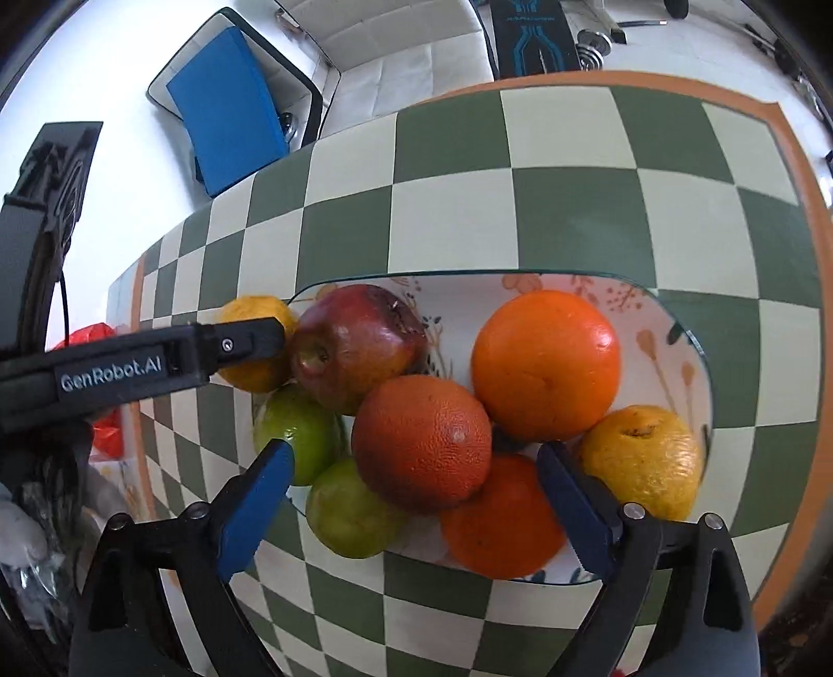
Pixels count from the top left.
> I'm curious how wide the dark orange is.
2.0 in.
> What's the as-the-crow-flies distance from the plate seen at (671, 318) to the dark orange seen at (421, 443)?
4.7 in.
